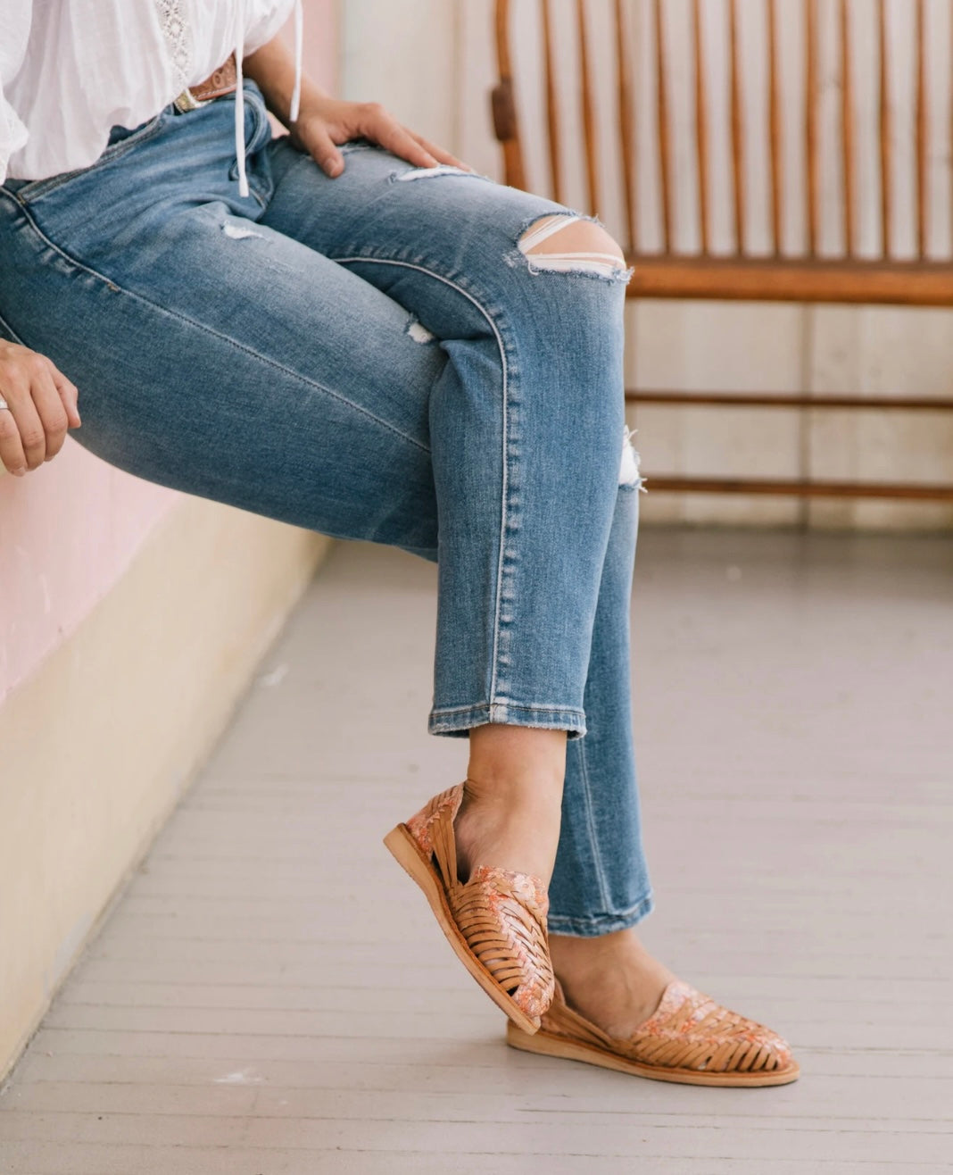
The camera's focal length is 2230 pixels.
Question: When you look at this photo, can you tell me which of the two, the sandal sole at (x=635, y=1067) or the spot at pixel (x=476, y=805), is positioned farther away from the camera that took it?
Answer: sandal sole at (x=635, y=1067)

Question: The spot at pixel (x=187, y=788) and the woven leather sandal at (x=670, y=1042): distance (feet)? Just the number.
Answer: 2.5

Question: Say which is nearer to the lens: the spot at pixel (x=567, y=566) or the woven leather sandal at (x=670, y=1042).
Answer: spot at pixel (x=567, y=566)

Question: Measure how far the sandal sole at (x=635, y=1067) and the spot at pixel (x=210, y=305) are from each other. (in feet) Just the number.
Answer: 2.3

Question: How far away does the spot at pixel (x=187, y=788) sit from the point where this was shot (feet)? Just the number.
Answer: 7.8

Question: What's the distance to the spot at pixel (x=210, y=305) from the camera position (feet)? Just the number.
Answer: 5.2

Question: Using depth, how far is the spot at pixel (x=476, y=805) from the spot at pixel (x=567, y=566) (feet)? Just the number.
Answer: 0.6

